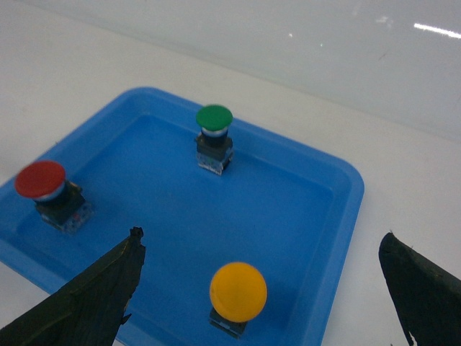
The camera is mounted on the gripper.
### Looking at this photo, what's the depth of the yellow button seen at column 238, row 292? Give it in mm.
188 mm

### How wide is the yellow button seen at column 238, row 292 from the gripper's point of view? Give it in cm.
3.8 cm

